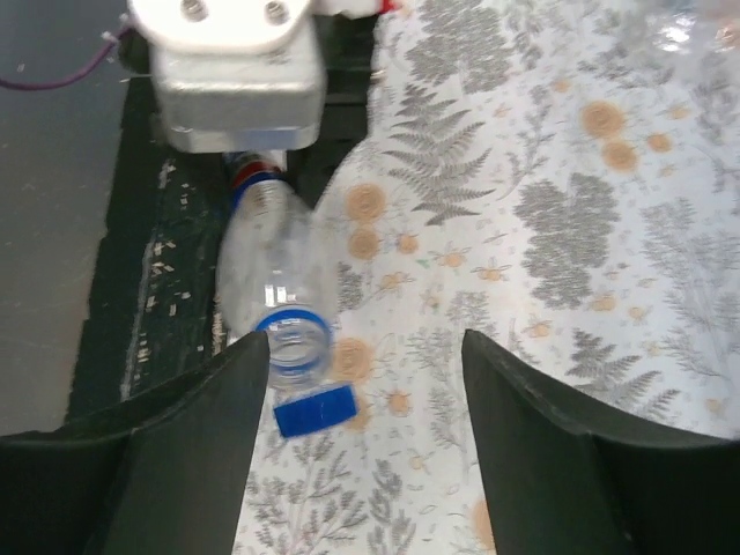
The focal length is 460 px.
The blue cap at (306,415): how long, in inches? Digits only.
1
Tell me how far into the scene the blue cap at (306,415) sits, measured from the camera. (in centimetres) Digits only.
16
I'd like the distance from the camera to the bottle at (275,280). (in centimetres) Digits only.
18
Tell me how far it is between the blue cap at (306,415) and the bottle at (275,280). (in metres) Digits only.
0.05
